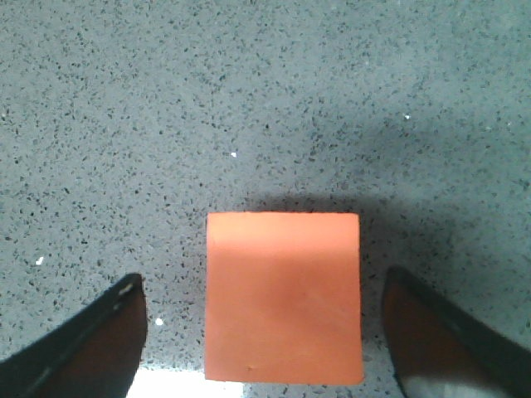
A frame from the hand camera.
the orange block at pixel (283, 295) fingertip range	1.5 in.
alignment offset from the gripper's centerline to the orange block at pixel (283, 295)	0.2 in right, 0.8 in down.
